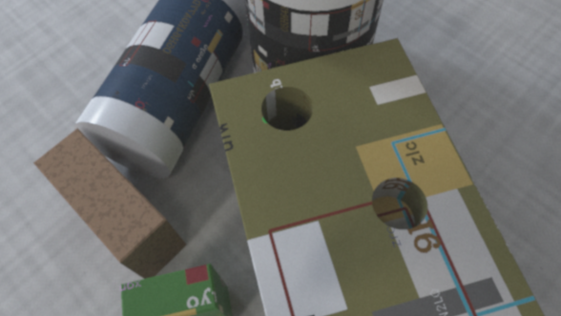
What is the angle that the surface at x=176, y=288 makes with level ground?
~0°
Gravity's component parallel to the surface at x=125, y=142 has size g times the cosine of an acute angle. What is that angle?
~0°
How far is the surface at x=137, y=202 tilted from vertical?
~90°
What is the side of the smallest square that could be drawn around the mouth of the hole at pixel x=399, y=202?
~21 millimetres
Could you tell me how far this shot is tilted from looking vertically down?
~25°
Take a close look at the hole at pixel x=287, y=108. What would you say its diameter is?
~23 millimetres
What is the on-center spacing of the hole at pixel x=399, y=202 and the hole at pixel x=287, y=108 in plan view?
~61 millimetres
